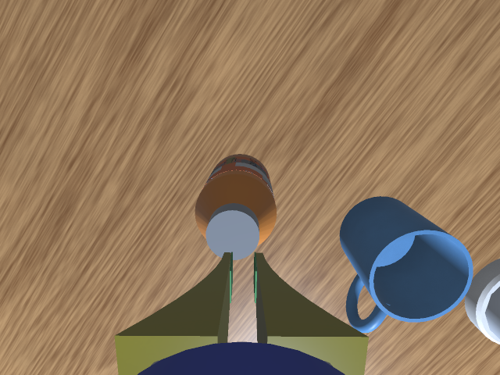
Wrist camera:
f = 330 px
the bottle z-depth (cm)	18.7
claw alignment to the bottle (cm)	0.4 to the left, 1.6 up
the spot at pixel (51, 273) left-right relation to gripper	left
distance, fingertips to the mug (cm)	20.8
claw tip to the spot at pixel (128, 141) distance (cm)	19.0
the spot at pixel (319, 71) L/R of the jaws	right
the spot at pixel (319, 71) along-axis distance ahead of gripper (cm)	15.2
approach-axis distance from fingertips to the spot at pixel (51, 273) (cm)	15.7
